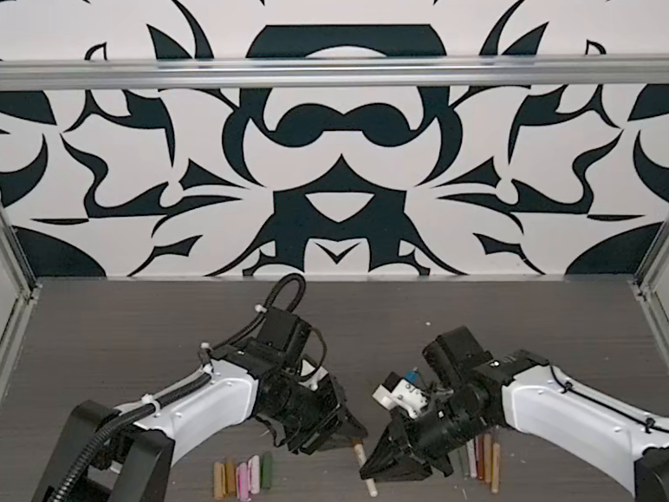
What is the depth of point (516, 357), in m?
0.709
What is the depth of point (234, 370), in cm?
69.8
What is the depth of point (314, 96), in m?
1.003
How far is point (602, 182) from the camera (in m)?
1.117
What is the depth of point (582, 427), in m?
0.588
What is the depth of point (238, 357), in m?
0.729
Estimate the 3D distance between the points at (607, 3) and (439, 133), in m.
0.284
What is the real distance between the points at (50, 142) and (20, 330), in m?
0.356
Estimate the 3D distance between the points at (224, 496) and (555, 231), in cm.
75.4
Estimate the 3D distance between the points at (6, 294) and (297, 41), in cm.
73.1
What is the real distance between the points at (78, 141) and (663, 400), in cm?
104.4
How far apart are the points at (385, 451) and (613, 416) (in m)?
0.330
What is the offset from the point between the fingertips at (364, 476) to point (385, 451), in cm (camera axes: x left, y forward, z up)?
-2.6, -1.1, 3.5
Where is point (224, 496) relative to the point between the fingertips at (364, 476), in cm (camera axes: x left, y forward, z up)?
19.4, 9.3, -4.7
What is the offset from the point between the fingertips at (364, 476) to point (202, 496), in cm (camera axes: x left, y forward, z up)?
22.8, 9.7, -4.8
